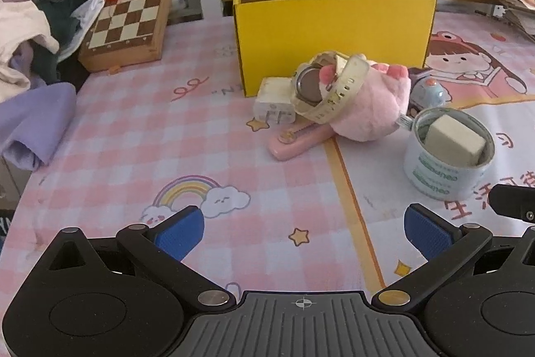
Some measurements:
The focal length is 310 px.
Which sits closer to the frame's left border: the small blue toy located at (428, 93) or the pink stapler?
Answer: The pink stapler.
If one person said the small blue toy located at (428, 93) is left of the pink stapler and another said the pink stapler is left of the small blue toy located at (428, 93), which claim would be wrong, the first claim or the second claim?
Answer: The first claim.
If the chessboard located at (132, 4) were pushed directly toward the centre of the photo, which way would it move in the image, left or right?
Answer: Right.
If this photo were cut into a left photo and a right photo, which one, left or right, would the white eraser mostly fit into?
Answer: Right.
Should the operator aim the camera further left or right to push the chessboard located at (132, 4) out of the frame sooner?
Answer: Right.
